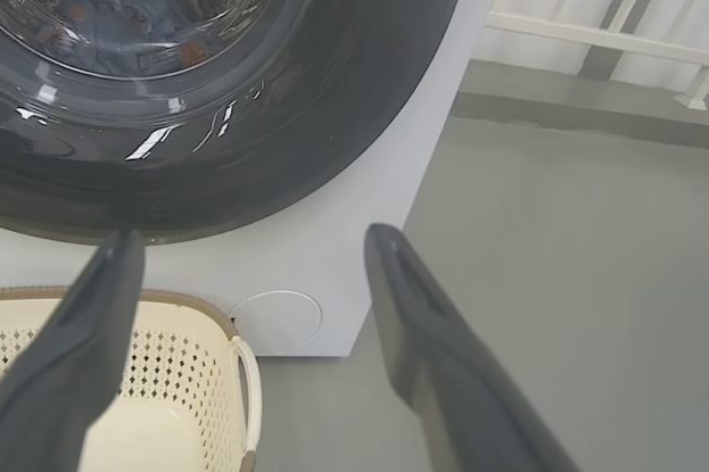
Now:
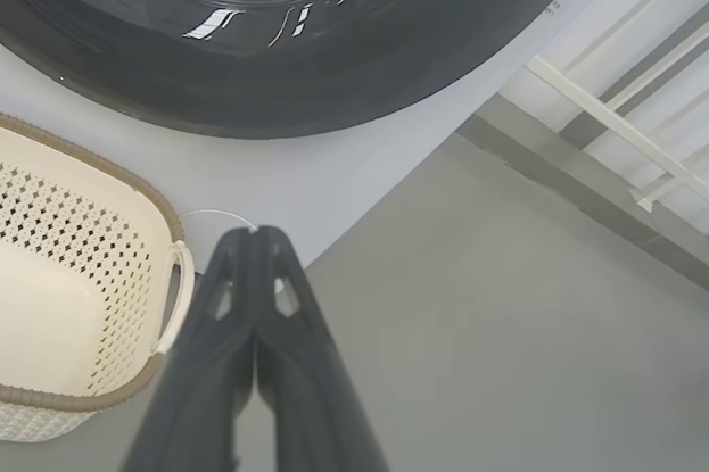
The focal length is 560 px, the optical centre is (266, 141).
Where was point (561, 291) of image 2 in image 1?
[650, 225]
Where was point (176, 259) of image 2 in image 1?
[238, 354]
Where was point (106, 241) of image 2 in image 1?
[175, 362]
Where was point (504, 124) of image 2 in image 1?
[518, 90]
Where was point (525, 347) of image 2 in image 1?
[634, 297]
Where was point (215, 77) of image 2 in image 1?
[200, 183]
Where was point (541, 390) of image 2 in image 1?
[668, 334]
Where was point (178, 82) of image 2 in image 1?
[171, 200]
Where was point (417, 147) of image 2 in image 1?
[413, 163]
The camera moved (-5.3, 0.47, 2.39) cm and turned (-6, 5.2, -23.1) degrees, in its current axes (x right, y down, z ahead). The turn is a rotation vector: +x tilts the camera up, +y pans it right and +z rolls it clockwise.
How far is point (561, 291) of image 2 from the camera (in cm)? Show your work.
Match in image 1: (650, 225)
Lens distortion: too large to triangulate
Depth ~ 111.9 cm
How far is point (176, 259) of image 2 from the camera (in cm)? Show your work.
Match in image 1: (238, 354)
Lens distortion: small
With the camera's turn undone = (238, 354) rotated by (6, -5.2, 23.1) degrees = (121, 256)
Shift in x = 121 - 176 = -55 px
Pixels from centre = 121 - 266 = -145 px
Depth = (focal length * move right - pixels from centre * move ahead) / shift = (560 * (-5.3) - (-145) * 2.39) / (-55) = (-2968 - (-346.55)) / (-55) = -2621.45 / (-55) = 47.7 cm
